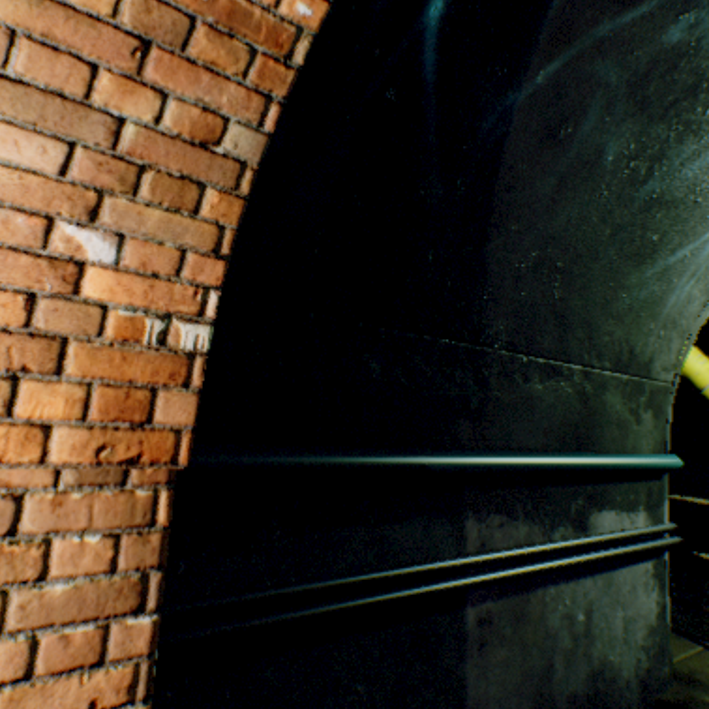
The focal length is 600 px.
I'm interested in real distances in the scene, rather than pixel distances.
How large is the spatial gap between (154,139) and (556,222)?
265 cm

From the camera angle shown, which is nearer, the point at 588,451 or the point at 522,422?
the point at 522,422

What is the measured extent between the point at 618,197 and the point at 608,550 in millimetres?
2283

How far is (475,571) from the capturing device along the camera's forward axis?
3.46 metres

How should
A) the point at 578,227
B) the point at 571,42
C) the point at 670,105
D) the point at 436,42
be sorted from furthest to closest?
1. the point at 578,227
2. the point at 670,105
3. the point at 571,42
4. the point at 436,42

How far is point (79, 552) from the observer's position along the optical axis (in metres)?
1.33

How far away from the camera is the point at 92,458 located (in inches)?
51.8

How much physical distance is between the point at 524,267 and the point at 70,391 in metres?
2.71

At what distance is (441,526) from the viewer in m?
3.27

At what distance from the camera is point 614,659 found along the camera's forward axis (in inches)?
178

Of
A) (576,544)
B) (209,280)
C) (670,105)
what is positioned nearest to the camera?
(209,280)

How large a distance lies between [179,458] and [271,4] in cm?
107

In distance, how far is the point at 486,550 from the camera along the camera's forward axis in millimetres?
3539

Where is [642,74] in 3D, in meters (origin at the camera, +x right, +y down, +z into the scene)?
(1.36, -1.35, 2.86)

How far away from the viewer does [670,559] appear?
1367 cm

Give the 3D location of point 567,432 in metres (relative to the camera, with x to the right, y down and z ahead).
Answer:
(1.34, 0.46, 4.13)

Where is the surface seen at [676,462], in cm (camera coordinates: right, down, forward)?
(243, 78, 504)

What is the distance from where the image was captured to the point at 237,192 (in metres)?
1.40

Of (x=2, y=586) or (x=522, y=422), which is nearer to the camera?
(x=2, y=586)

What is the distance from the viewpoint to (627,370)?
182 inches

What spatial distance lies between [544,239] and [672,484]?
12.7m

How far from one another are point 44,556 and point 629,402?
4.34 m

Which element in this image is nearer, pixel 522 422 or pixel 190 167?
pixel 190 167
